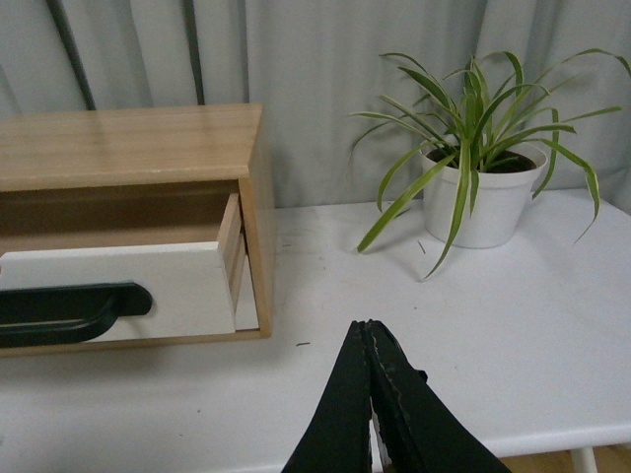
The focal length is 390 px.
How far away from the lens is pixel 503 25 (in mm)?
548

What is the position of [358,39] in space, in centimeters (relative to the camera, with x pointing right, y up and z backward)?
(6.0, 28.6, -55.3)

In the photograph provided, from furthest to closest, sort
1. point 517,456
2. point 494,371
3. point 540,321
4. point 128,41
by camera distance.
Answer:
point 128,41
point 540,321
point 494,371
point 517,456

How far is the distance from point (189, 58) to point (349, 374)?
0.565m

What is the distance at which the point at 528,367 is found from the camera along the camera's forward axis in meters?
0.412

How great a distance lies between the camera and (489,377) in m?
0.402

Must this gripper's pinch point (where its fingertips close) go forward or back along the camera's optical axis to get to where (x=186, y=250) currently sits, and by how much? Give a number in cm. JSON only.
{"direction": "forward", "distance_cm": 14.8}

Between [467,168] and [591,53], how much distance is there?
0.293 m

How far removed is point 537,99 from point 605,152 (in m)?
0.205

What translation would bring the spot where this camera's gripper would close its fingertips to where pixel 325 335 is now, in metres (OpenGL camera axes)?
(0.004, -0.088, -0.358)

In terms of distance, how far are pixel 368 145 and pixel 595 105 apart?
36.6 cm

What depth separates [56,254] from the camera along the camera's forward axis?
0.832 feet

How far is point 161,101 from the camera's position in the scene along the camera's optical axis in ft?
1.827

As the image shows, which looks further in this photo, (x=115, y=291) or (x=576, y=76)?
(x=576, y=76)

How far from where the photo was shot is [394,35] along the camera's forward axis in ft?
1.827

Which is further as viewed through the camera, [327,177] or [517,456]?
[327,177]

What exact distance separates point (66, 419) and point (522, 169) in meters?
0.632

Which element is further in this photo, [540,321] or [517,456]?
[540,321]

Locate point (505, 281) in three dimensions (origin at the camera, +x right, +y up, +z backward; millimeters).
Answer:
(257, -54, -530)

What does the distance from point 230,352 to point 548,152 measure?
54.8 cm

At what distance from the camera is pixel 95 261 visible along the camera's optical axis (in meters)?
0.252

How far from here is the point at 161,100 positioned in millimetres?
555

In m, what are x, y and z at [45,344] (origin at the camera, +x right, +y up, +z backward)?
(-0.171, -0.065, -0.246)

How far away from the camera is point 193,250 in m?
0.249

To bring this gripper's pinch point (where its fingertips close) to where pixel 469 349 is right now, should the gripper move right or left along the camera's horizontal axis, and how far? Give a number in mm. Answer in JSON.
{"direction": "right", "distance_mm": 163}

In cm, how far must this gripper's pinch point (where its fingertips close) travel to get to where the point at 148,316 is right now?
21.4

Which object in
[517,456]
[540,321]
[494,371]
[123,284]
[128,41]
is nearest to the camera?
[123,284]
